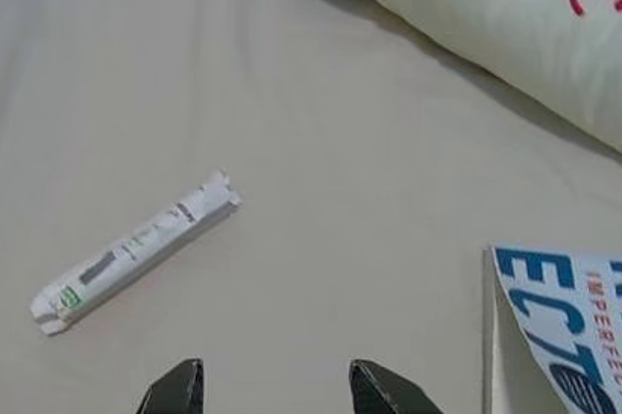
Operator: To pick up the tube, how wide is it across in m?
Robot: 0.025 m
Operator: Which of the two, the book or the tube, is further from the camera?
Robot: The tube
Operator: Longest visible extent of the tube in m?
Robot: 0.147 m
